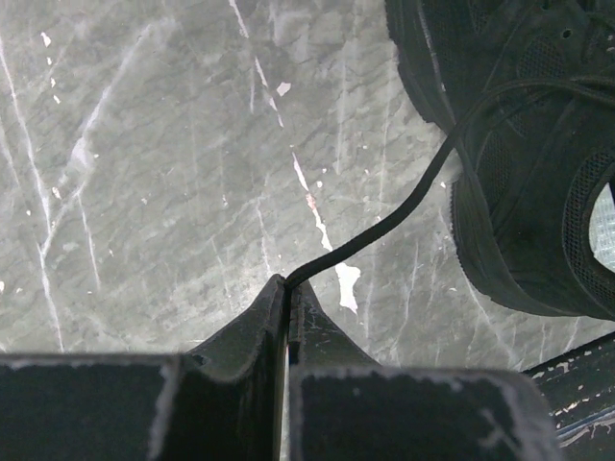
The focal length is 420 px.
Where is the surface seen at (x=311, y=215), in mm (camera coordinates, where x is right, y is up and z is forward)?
(3, 9, 263)

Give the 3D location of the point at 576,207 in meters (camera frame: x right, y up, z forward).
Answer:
(0.119, 0.010, 0.182)

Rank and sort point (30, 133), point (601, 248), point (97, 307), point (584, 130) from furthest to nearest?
point (601, 248), point (97, 307), point (30, 133), point (584, 130)

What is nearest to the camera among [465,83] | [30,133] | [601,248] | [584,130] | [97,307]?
[584,130]

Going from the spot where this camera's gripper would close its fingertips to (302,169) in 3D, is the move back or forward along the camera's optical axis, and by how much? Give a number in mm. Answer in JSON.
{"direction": "forward", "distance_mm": 107}

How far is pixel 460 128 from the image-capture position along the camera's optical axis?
0.218m

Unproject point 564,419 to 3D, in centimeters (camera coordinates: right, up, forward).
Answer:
(20.8, -15.3, 33.0)

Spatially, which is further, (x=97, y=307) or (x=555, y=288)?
(x=97, y=307)

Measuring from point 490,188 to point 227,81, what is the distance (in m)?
0.157

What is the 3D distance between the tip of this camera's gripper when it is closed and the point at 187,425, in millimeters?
112

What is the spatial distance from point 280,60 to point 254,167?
0.064m

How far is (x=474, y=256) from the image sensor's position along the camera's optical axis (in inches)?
10.11

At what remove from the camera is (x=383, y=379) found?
0.033 m

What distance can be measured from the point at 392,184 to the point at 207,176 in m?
0.116

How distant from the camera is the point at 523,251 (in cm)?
21.1

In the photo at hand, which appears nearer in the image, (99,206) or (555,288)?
(555,288)

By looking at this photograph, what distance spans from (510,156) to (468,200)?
1.83 inches

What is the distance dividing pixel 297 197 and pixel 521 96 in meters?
0.133

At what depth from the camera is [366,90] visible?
0.250m

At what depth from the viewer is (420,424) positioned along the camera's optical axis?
0.102 ft

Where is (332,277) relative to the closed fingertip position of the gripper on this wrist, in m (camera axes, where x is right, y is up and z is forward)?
(0.022, -0.012, 0.125)

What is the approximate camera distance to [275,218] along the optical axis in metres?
0.261

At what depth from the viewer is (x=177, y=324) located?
268 mm

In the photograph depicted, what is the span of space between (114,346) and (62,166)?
0.381ft

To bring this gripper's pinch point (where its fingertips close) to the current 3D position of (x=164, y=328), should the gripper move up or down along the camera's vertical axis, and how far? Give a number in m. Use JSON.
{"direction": "down", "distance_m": 0.045}

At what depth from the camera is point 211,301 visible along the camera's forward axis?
0.268 metres

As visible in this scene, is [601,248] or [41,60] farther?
[601,248]
